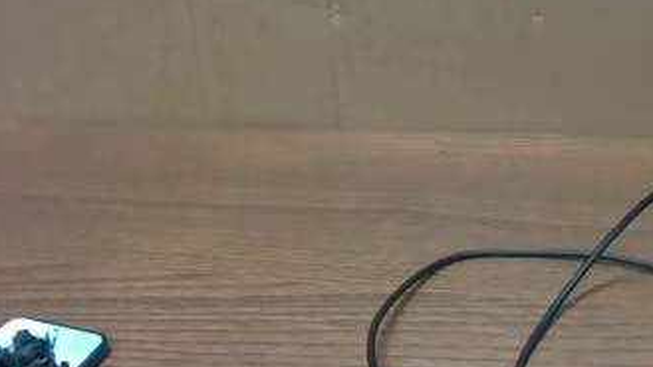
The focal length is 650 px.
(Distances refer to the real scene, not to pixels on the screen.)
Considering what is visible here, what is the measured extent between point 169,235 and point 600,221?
1.074ft

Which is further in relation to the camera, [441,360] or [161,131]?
[161,131]

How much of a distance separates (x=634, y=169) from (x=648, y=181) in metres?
0.022

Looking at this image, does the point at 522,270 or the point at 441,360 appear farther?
the point at 522,270

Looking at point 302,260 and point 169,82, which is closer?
point 302,260

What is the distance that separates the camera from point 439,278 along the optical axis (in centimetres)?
42.7

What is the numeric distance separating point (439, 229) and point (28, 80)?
0.519 m

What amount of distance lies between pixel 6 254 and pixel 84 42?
0.937ft

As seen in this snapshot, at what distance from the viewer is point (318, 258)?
46.4 centimetres

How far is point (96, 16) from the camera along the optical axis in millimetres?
693

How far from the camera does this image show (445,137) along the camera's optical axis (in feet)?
2.037

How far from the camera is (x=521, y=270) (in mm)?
426

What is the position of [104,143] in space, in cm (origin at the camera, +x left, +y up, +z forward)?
(22.6, 4.2, 69.0)

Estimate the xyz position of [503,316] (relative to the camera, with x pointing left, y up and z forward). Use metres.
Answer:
(-0.108, -0.081, 0.388)

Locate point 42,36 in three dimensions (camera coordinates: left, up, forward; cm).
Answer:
(30.4, 16.0, 72.2)

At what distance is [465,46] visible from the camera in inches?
23.29

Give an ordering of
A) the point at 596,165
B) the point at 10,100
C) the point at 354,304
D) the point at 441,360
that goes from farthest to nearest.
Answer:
the point at 10,100 > the point at 596,165 > the point at 354,304 > the point at 441,360

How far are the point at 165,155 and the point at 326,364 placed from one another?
344 millimetres

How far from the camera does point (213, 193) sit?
0.567 m

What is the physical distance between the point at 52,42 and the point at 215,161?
0.252m

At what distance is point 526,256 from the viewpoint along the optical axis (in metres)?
0.439

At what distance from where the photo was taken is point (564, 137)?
59.5 centimetres

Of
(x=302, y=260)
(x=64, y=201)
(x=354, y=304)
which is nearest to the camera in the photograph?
(x=354, y=304)
